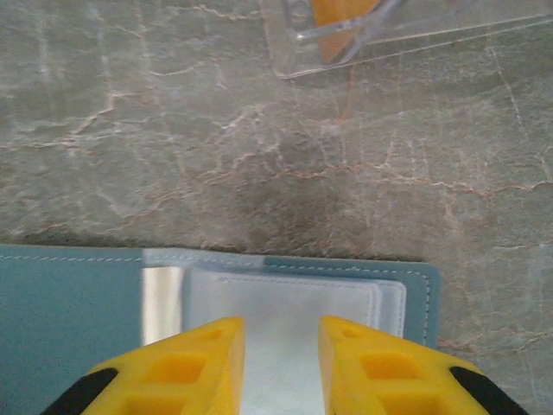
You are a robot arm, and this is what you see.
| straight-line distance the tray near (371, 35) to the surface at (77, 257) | 0.126 m. |
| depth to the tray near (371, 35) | 0.107 m. |
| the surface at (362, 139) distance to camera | 0.111 m. |
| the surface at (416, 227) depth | 0.114 m. |
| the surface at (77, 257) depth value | 0.120 m. |
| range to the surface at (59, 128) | 0.117 m. |
